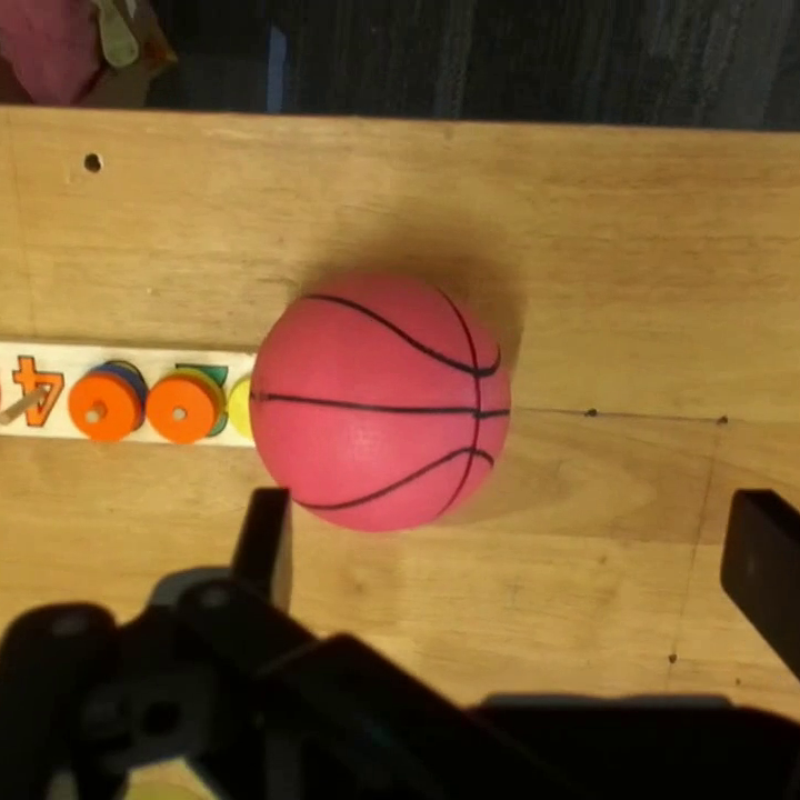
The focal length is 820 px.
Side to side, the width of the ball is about 4.3 inches.
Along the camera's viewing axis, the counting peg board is 17.2 inches out.
